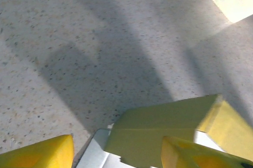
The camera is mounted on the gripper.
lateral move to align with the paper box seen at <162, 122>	right by 0.038 meters
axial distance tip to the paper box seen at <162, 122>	0.043 meters
